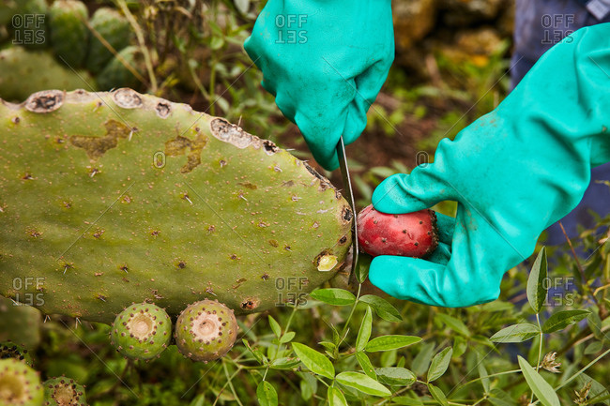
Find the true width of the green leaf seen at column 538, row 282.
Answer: 1.4 centimetres.
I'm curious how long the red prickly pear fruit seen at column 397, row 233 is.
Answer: 5.7 centimetres.
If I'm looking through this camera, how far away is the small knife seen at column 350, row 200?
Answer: 55.4 centimetres.
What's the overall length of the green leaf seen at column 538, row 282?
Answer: 4.7 centimetres.
